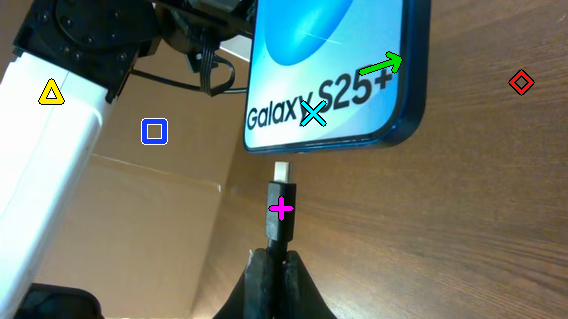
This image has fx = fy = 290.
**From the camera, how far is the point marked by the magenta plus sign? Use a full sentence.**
From the lens, the point marked by the magenta plus sign is about 8.8 centimeters away.

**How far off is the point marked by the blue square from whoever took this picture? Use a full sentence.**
The distance between the camera and the point marked by the blue square comes out to 80.9 centimeters.

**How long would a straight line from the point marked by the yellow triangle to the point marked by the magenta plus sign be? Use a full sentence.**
Measured in 3D, the distance from the point marked by the yellow triangle to the point marked by the magenta plus sign is 18.7 centimeters.

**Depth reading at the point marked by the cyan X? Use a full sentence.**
The z-distance from the camera to the point marked by the cyan X is 8.0 centimeters.

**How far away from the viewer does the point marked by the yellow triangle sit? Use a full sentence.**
Along the camera's viewing axis, the point marked by the yellow triangle is 18.4 centimeters out.

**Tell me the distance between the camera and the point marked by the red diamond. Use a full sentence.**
The distance between the lens and the point marked by the red diamond is 28.4 centimeters.

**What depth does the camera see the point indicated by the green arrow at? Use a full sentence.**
The camera sees the point indicated by the green arrow at a depth of 6.1 centimeters.

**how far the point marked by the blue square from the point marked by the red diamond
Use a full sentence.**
Taking depth into account, the point marked by the blue square and the point marked by the red diamond are 79.4 centimeters apart.

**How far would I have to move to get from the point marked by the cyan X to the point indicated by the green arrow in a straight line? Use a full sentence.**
The straight-line distance between the point marked by the cyan X and the point indicated by the green arrow is 2.6 centimeters.

